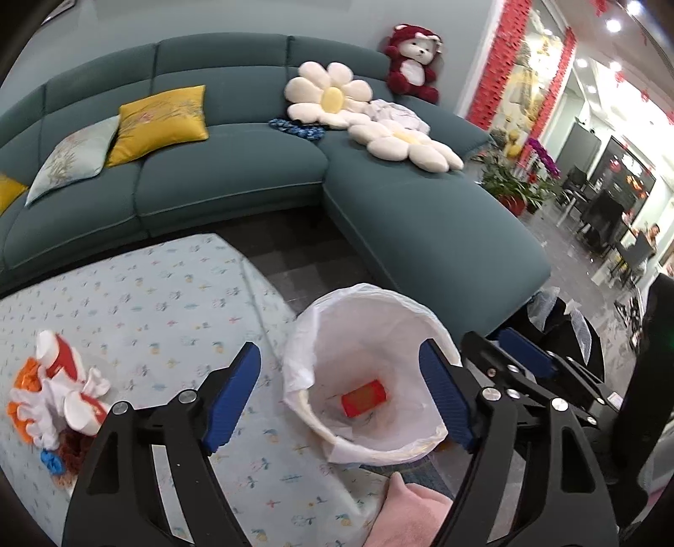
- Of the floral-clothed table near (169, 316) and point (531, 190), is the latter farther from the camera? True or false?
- True
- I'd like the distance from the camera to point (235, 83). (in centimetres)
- 94.2 centimetres
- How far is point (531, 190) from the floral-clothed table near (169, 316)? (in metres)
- 2.860 metres
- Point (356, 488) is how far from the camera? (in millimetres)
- 278 millimetres
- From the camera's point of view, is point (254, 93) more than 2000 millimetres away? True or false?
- False
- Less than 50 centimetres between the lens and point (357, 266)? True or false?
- False
